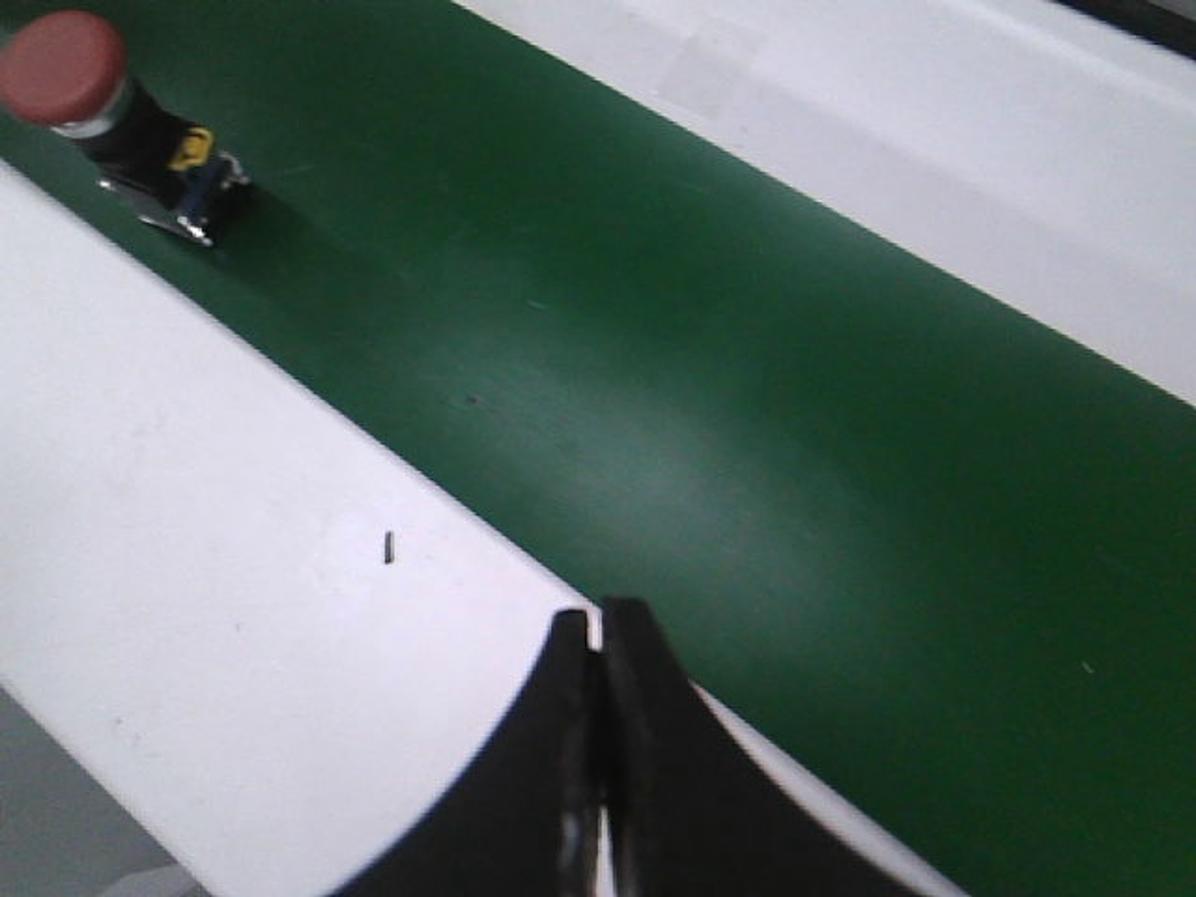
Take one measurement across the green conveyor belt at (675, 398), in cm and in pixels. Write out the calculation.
Real span ≈ 14.4 cm
Edges: (549, 565), (820, 208)
Span in the image = √((820 − 549)² + (565 − 208)²) = 448 px
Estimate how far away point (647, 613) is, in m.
0.11
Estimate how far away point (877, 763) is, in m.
0.25
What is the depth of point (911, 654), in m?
0.26
